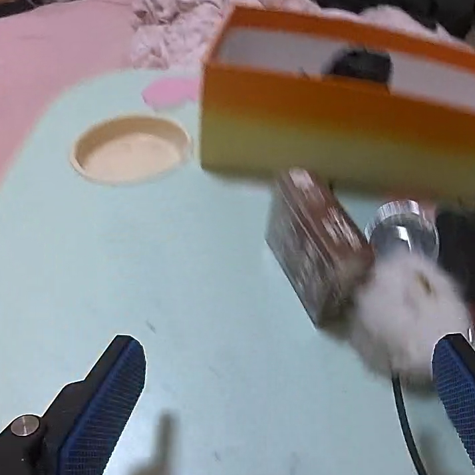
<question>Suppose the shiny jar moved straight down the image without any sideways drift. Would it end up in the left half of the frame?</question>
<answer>no</answer>
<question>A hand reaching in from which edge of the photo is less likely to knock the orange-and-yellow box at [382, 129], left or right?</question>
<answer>left</answer>
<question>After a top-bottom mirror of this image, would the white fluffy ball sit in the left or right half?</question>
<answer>right</answer>
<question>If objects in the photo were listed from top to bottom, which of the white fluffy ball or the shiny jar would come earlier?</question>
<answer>the shiny jar</answer>
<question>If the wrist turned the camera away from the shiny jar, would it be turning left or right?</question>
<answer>left</answer>
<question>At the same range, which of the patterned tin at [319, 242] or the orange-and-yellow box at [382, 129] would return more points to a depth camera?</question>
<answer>the orange-and-yellow box</answer>
